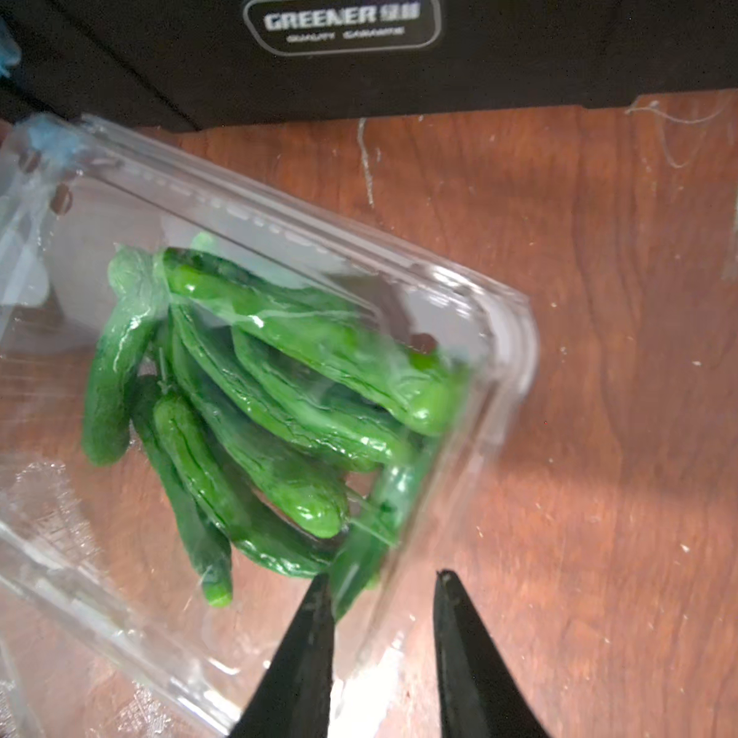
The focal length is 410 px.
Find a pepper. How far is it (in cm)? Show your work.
Position in the image: (206, 544)
Edges: (136, 379), (230, 601)
Size in pixels = √((230 - 136)² + (601 - 379)²) = 241 px
Real size ≈ 9.1 cm
Distance = focal length · real size / size in pixels = 410 · 9.1 / 241 = 15.5 cm
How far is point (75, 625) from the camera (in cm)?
19.1
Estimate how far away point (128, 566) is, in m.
0.187
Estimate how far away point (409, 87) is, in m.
0.154
